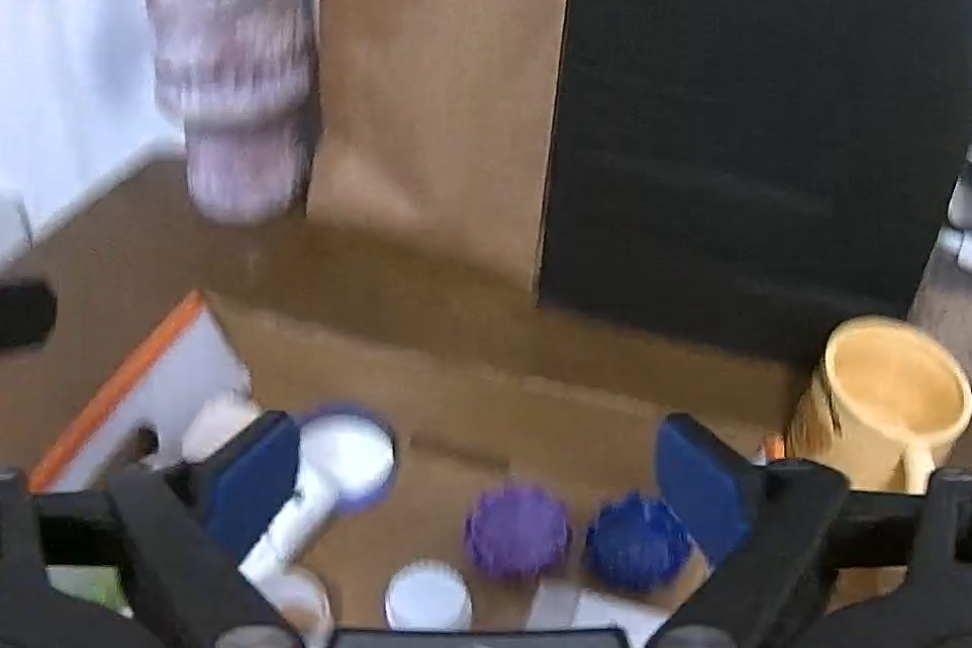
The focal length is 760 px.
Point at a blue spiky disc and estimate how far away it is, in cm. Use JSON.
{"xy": [638, 543], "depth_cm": 35.6}
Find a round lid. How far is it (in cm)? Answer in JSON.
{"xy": [345, 455], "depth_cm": 40.9}
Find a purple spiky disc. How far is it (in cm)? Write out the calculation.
Pixel: (516, 531)
Opposite edges: (463, 530), (571, 535)
Size in the image = sqrt((571 - 463)**2 + (535 - 530)**2) = 108 px
Physical size ~ 5.4 cm
Depth = focal length * physical size / size in the image = 760 * 5.4 / 108 = 38.0 cm
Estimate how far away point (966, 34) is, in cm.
34.3
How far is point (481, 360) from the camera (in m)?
0.494
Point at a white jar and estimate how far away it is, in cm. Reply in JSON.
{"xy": [428, 596], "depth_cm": 32.9}
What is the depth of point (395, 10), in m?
0.527
